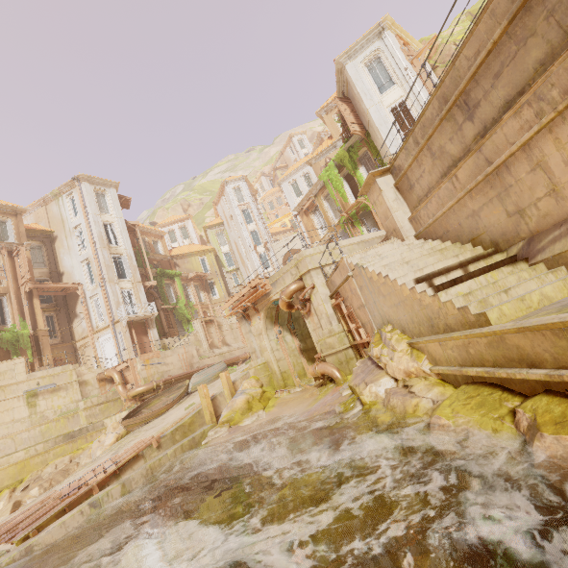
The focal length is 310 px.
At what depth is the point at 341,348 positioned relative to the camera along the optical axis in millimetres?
13428

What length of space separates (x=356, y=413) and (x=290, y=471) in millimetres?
2518

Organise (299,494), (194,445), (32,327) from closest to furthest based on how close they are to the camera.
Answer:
1. (299,494)
2. (194,445)
3. (32,327)

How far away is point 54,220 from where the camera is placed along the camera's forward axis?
3293cm

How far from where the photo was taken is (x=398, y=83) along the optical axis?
19605 millimetres

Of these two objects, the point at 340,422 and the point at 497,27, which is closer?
the point at 497,27

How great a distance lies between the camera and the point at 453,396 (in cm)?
605

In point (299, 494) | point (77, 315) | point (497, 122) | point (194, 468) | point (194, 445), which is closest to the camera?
point (299, 494)

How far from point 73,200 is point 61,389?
69.6ft

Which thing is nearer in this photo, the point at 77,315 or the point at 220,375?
the point at 220,375

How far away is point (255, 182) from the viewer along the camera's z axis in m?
77.1

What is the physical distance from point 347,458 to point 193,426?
34.9 ft

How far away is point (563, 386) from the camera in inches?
161

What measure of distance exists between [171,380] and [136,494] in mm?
12247

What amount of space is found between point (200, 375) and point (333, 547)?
66.3 feet

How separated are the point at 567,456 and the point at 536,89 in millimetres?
6242

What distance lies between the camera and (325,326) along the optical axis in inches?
573

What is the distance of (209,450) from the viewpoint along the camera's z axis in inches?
540

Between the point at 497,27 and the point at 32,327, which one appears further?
the point at 32,327

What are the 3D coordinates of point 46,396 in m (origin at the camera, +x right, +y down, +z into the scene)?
(-15.60, 7.38, 20.71)

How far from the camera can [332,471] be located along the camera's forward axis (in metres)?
6.61

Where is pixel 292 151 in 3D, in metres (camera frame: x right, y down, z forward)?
(2.13, -30.84, 70.91)

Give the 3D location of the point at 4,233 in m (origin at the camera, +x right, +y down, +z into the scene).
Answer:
(-25.37, -4.67, 28.46)
